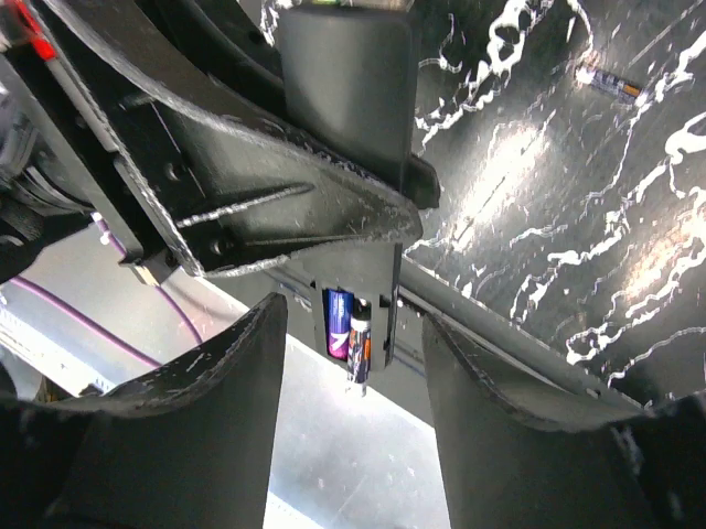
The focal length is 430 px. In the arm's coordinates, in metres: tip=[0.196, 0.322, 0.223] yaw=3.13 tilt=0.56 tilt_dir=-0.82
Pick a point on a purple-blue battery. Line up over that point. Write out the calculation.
Purple-blue battery: pixel (339, 300)
Where the gripper would land: (374, 295)
Gap right in the picture ≈ -0.016 m
Gap up in the picture ≈ -0.007 m
Picture right, in the arm's axes = (cos(yaw), sin(yaw)) = (cos(3.13), sin(3.13)) = (-1.000, 0.012)
Picture up, in the arm's axes = (-sin(yaw), cos(yaw)) = (-0.012, -1.000)
Move = gap right × picture right + gap up × picture up = -0.016 × (-1.000, 0.012) + (-0.007) × (-0.012, -1.000) = (0.016, 0.007) m
Goal = tip + move = (0.196, 0.322) + (0.016, 0.007) = (0.212, 0.329) m
Distance to move = √(0.016² + 0.007²) = 0.017 m
Lined up before the move (within 0.02 m)? 0.017 < 0.02, so yes
